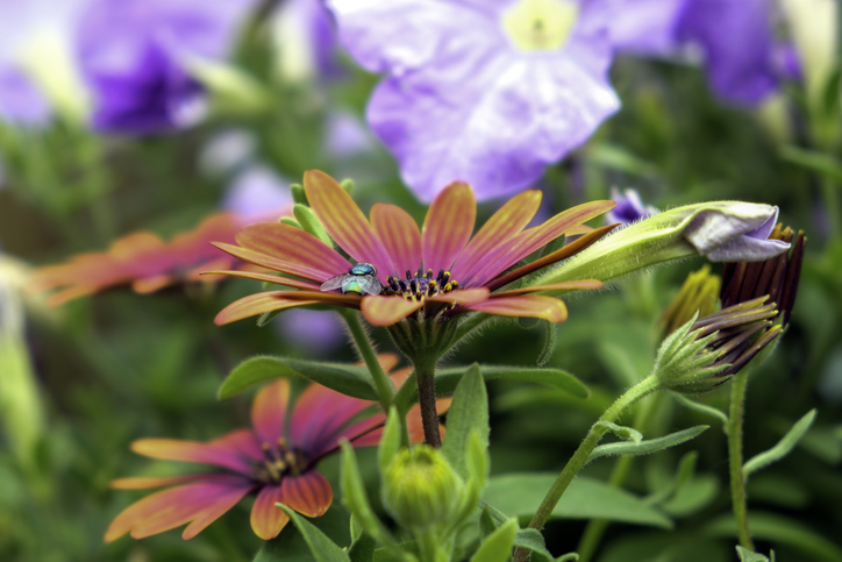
Width-wise, the flower stem at (737, 456) comes in at 2 millimeters.
The pointed flower bud at (677, 241) is approximately 7 millimeters in width.
The flower stem at (737, 456) lies at a distance from the green metallic fly at (356, 281) of about 67 millimeters.
Straight-line distance, the pointed flower bud at (677, 241) to the green leaf at (492, 375): 32 millimeters.
